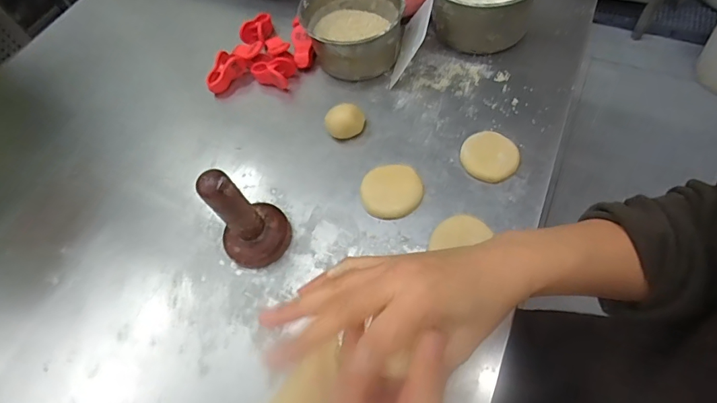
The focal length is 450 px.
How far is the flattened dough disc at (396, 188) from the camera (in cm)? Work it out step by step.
Opposite edges: (359, 191), (424, 191)
Real size ~ 7.1 cm
Size in pixels = 424 - 359 = 65 px
Distance from the camera = focal length * real size / size in pixels = 450 * 7.1 / 65 = 49.2 cm
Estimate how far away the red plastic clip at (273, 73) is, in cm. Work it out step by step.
Opposite edges: (250, 71), (297, 71)
Real size ~ 6.3 cm
Size in pixels = 297 - 250 = 47 px
Distance from the camera = focal length * real size / size in pixels = 450 * 6.3 / 47 = 60.3 cm
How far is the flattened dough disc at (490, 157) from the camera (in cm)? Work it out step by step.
Opposite edges: (459, 157), (520, 157)
Real size ~ 7.0 cm
Size in pixels = 520 - 459 = 61 px
Distance from the camera = focal length * real size / size in pixels = 450 * 7.0 / 61 = 51.6 cm
